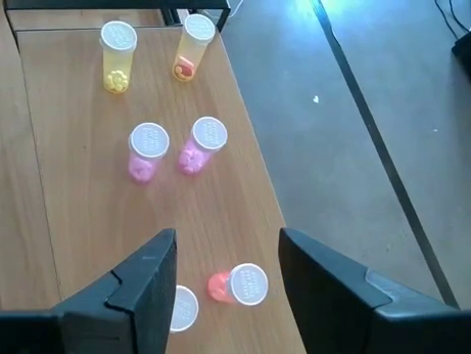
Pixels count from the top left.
Q1. If the picture were flipped upside down, would the yellow bottle near (x=119, y=37) be below the white cap near (x=187, y=306)?
(1) yes (2) no
A1. (1) yes

Q2. Of the two upright gridlines in a rule-of-thirds overlay, which one, left or right, is more distant from the yellow bottle near (x=119, y=37)?
(1) right (2) left
A2. (1) right

Q3. If you crop this photo a little at a time from the top edge, which of the white cap near (x=187, y=306) or the yellow bottle near (x=119, y=37) gets cut off first?
(1) the white cap (2) the yellow bottle
A3. (2) the yellow bottle

